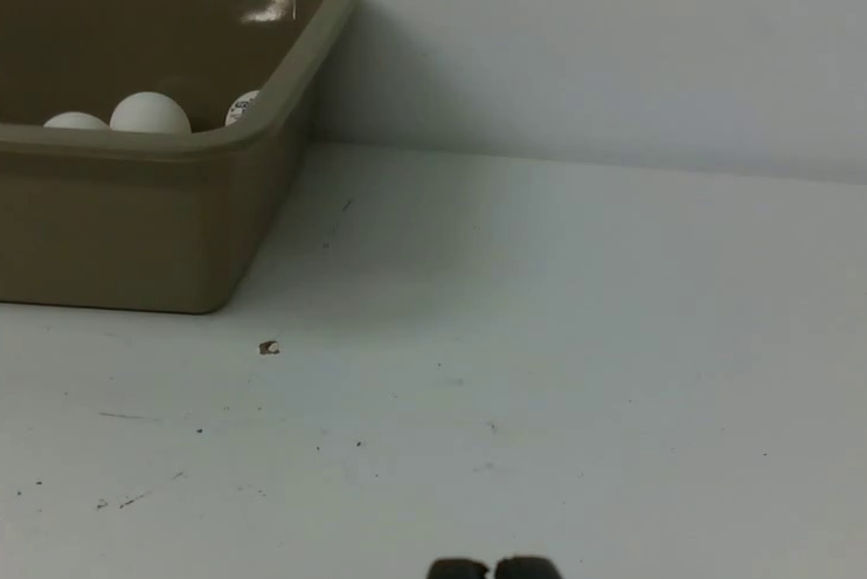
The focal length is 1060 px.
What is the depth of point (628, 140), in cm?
58.1
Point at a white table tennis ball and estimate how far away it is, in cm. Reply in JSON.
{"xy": [146, 114], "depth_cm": 51.4}
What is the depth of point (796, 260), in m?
0.498
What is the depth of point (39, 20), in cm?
56.0
